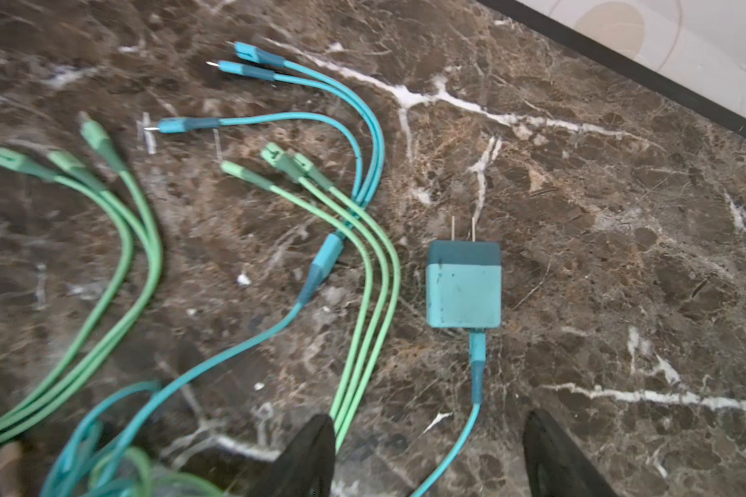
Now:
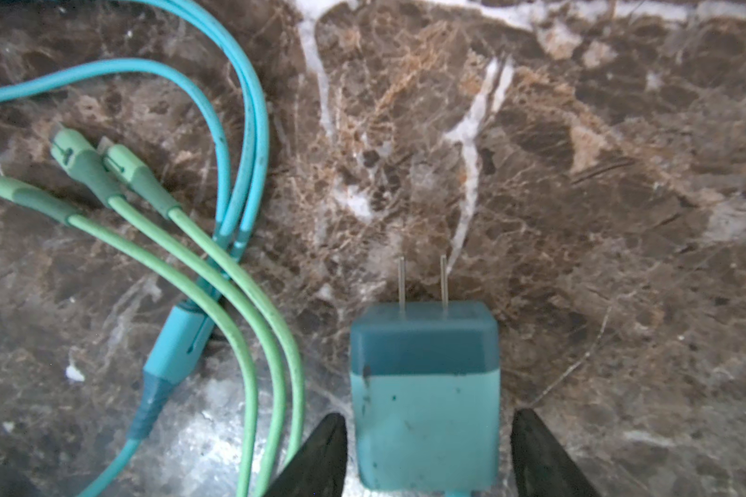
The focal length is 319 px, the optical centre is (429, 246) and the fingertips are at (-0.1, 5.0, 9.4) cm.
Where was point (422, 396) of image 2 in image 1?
[466, 274]
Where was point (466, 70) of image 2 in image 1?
[479, 139]
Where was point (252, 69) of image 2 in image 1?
[378, 125]
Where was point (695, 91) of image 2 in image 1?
[584, 161]
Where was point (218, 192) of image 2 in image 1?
[354, 181]
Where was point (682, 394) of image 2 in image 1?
[589, 307]
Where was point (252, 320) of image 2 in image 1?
[373, 241]
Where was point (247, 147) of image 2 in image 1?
[374, 160]
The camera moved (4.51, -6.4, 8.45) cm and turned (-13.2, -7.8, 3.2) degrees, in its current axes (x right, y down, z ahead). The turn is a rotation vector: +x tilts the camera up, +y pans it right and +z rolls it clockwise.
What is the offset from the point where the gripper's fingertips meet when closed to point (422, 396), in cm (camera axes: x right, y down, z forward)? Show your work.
In image 1: (466, 274)
Lens distortion: small
Corrected for the turn = (466, 274) rotated by (13.2, 7.8, -3.2) degrees = (511, 196)
Shift in y = 196 − 396 = -200 px
Pixels from centre = 196 − 246 = -50 px
Depth = (focal length × move down − pixels from centre × move ahead) ÷ shift = (319 × (-6.4) − (-50) × 8.45) ÷ (-200) = (-2041.6 − (-422.5)) ÷ (-200) = -1619.1 ÷ (-200) = 8.1 cm
Right of the camera ≈ -0.2 cm
Down from the camera ≈ 3.6 cm
From the fingertips = (right, down, depth) − fingertips = (-0.2, 3.6, 8.1) − (-0.1, 5.0, 9.4) = (-0.1, -1.4, -1.3) cm
Would the fingertips close on that exact spot? no
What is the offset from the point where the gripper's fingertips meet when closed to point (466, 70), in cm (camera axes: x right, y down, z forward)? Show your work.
In image 1: (479, 139)
Lens distortion: small
Corrected for the turn = (479, 139) rotated by (13.2, 7.8, -3.2) degrees = (524, 39)
Shift in x = 524 − 466 = 58 px
Pixels from centre = 524 − 429 = 95 px
Depth = (focal length × move right − pixels from centre × move ahead) ÷ shift = (319 × 4.51 − 95 × 8.45) ÷ 58 = (1438.69 − 802.75) ÷ 58 = 635.94 ÷ 58 = 11.0 cm
Right of the camera ≈ 1.2 cm
Down from the camera ≈ -5.7 cm
From the fingertips = (right, down, depth) − fingertips = (1.2, -5.7, 11.0) − (-0.1, 5.0, 9.4) = (1.3, -10.7, 1.6) cm
Would the fingertips close on that exact spot? no
